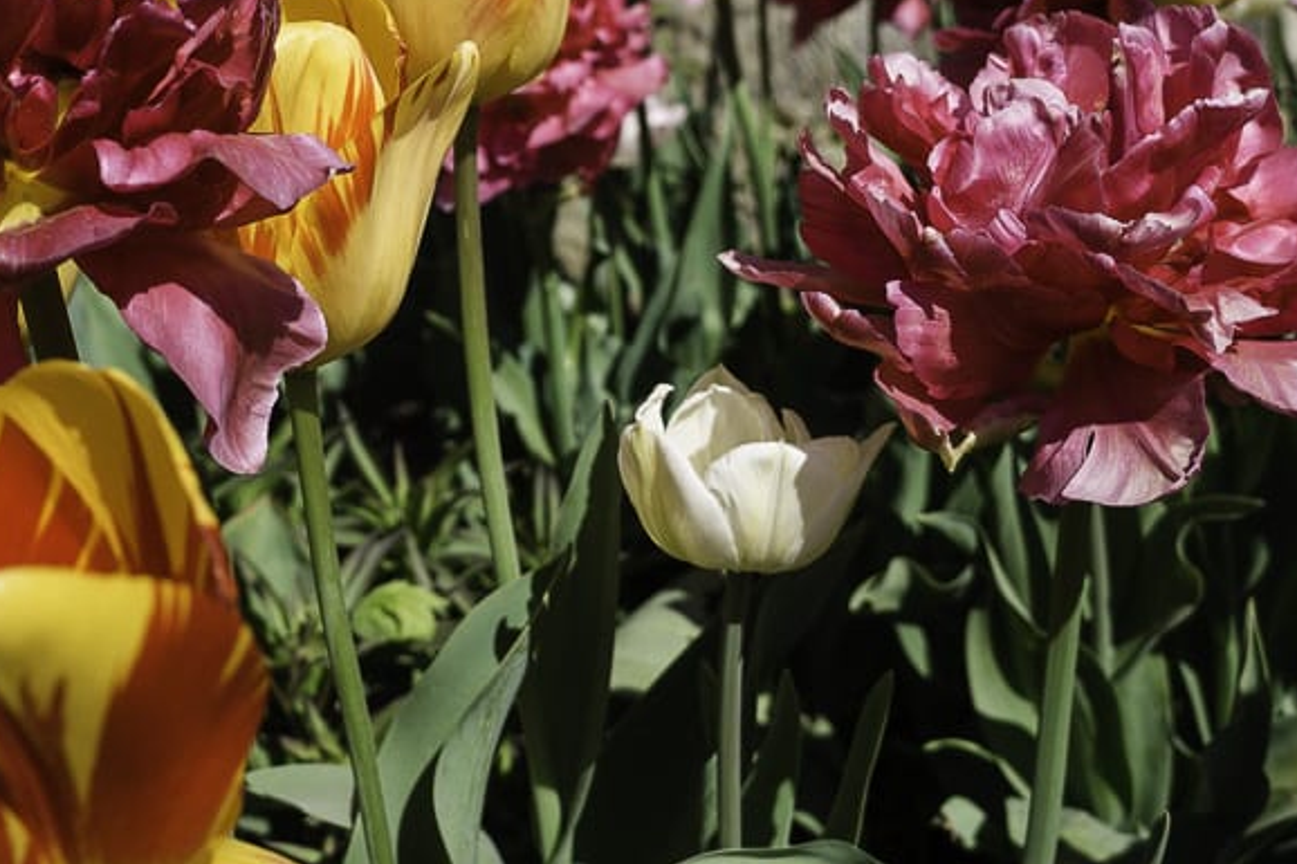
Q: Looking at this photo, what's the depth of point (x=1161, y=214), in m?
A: Measured from the camera, point (x=1161, y=214) is 0.645 meters away.
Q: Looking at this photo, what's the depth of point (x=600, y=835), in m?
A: Measured from the camera, point (x=600, y=835) is 0.811 meters away.
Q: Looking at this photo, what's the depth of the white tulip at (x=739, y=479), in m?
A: Measured from the camera, the white tulip at (x=739, y=479) is 0.672 meters away.
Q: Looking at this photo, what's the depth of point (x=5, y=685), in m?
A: Measured from the camera, point (x=5, y=685) is 0.486 meters away.
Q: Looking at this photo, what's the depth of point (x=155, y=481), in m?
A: Measured from the camera, point (x=155, y=481) is 0.511 meters away.
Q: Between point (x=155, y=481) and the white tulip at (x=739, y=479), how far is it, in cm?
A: Going straight from the white tulip at (x=739, y=479) to point (x=155, y=481) covers 20.3 centimeters.
